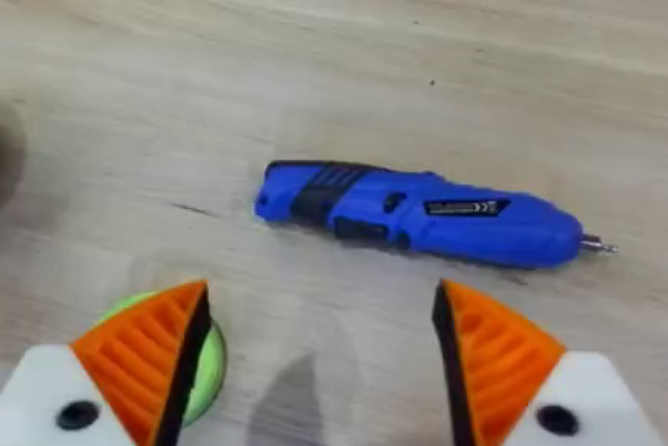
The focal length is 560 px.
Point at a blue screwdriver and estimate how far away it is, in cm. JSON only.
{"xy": [418, 208], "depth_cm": 34.9}
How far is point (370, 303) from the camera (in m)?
0.38
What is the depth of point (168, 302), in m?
0.18
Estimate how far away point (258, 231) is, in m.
0.40
